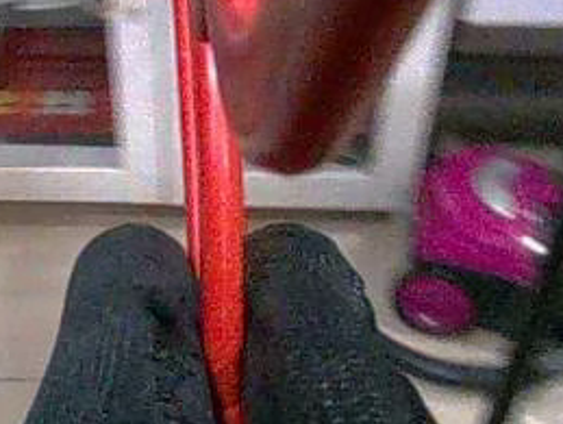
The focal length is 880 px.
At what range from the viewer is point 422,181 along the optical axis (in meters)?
1.196

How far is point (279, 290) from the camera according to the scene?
8.0cm

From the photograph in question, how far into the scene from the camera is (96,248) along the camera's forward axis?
8.5cm

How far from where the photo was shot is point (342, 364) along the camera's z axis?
0.234ft

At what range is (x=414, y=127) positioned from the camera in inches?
47.37

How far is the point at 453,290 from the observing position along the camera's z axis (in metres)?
1.123

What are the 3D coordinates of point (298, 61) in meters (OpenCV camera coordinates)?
(0.001, -0.009, 0.055)

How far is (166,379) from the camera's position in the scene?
67mm

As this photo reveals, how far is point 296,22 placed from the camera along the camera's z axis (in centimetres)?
5.4

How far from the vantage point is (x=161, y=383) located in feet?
0.218
